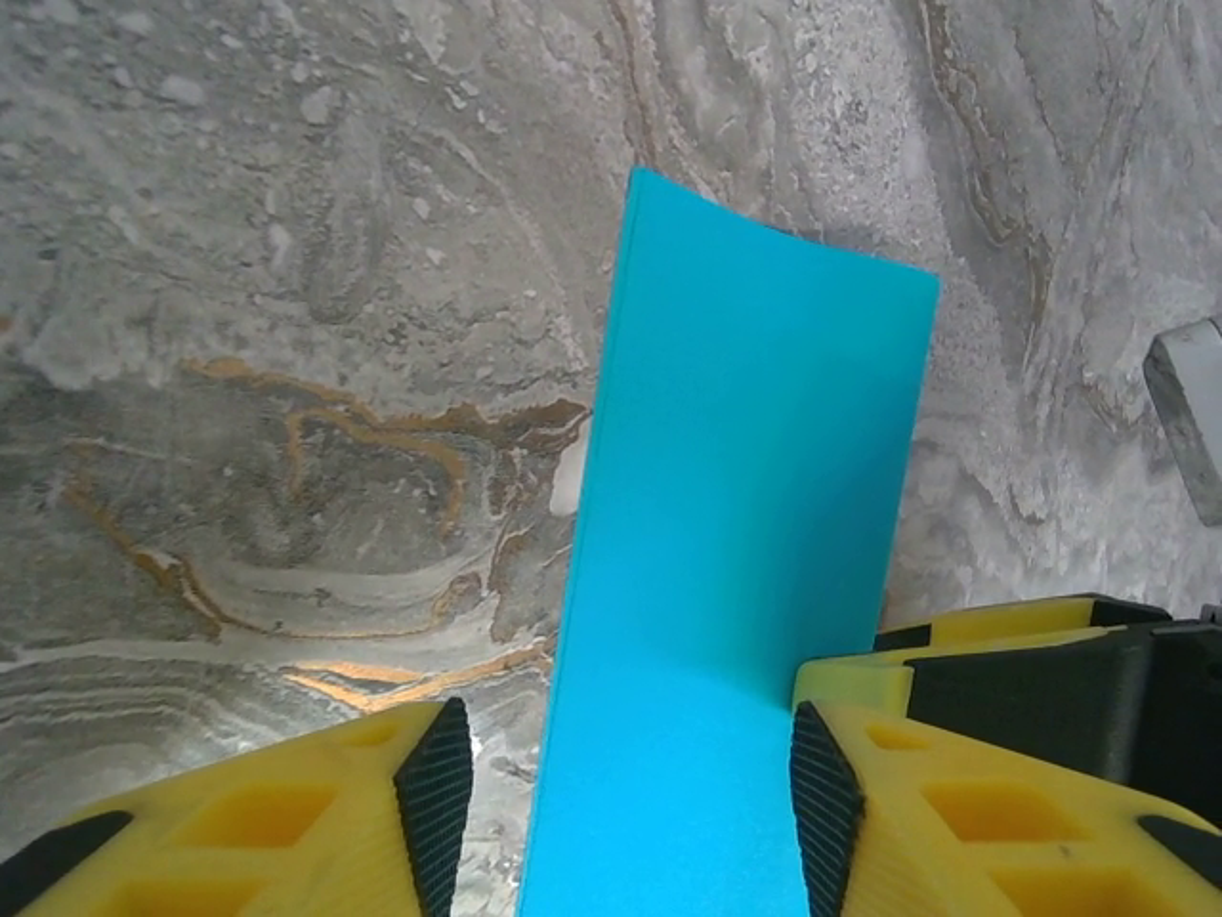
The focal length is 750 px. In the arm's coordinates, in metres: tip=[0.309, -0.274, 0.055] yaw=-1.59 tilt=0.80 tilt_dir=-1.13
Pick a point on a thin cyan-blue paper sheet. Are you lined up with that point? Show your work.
Thin cyan-blue paper sheet: at (766, 352)
Where the gripper would land if lowered straight down: (463, 651)
Gap right in the picture ≈ 0.071 m
Gap up in the picture ≈ 0.049 m
Picture right, in the arm's axes = (cos(yaw), sin(yaw)) = (cos(-1.59), sin(-1.59)) = (-0.019, -1.000)
Picture up, in the arm's axes = (-sin(yaw), cos(yaw)) = (1.000, -0.019)
Move = gap right × picture right + gap up × picture up = 0.071 × (-0.019, -1.000) + 0.049 × (1.000, -0.019) = (0.048, -0.072) m
Target = tip + move = (0.309, -0.274) + (0.048, -0.072) = (0.357, -0.346) m
Distance to move = √(0.048² + (-0.072)²) = 0.087 m
Lined up (within 0.02 m)? 0.087 ≥ 0.02, so no
